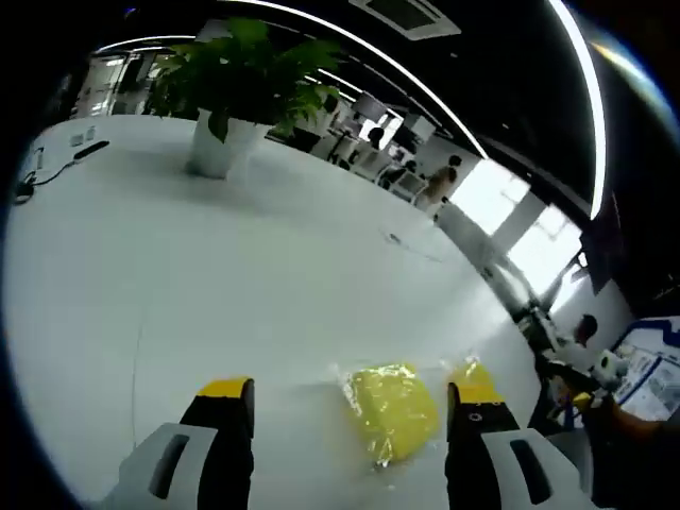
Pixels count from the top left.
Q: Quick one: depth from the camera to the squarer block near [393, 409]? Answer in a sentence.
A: The z-distance from the camera to the squarer block near [393, 409] is 163 millimetres.
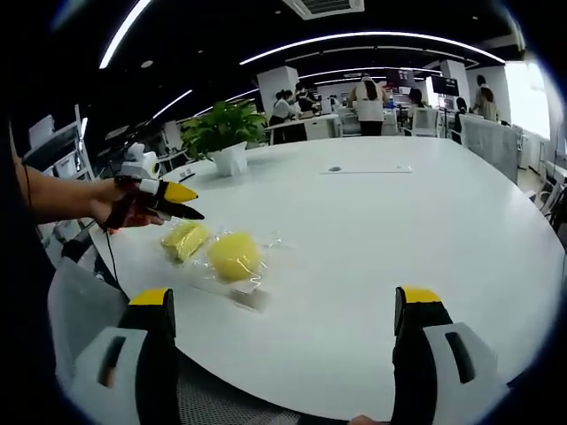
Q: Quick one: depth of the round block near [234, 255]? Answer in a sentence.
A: The z-distance from the camera to the round block near [234, 255] is 263 millimetres.
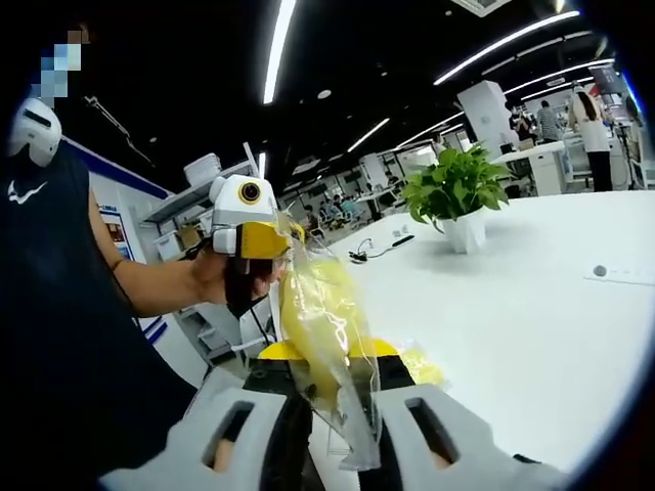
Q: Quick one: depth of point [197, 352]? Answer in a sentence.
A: The z-distance from the camera to point [197, 352] is 2026 millimetres.
